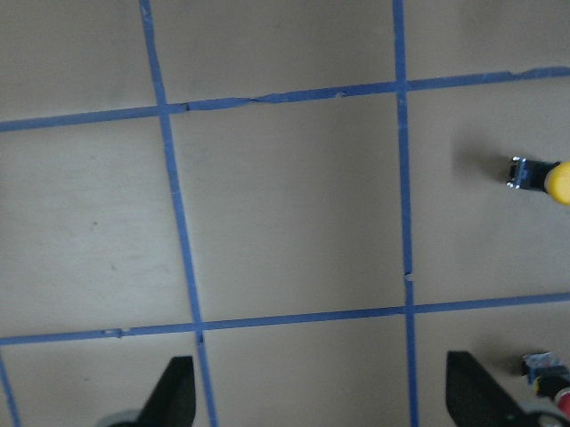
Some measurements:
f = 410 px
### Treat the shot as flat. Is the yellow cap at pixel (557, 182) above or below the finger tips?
above

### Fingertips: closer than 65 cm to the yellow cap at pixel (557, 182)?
yes

